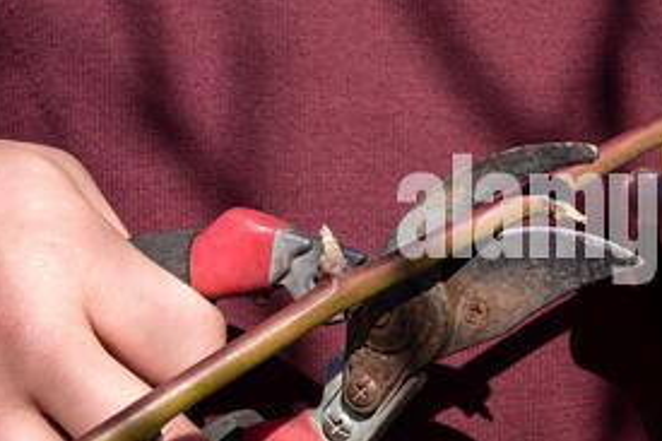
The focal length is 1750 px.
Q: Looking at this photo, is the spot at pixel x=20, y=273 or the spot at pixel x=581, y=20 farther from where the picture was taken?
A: The spot at pixel x=581, y=20.
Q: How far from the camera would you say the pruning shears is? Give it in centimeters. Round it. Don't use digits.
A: Forty-seven centimetres.
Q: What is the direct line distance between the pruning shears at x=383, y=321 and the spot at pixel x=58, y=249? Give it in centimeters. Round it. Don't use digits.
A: Nine centimetres.
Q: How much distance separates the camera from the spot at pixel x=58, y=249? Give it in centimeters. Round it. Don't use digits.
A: Forty-four centimetres.
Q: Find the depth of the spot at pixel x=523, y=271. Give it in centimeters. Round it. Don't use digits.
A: Forty-eight centimetres.
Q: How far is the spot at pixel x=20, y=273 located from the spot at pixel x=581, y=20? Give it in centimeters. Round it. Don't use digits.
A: Twenty centimetres.
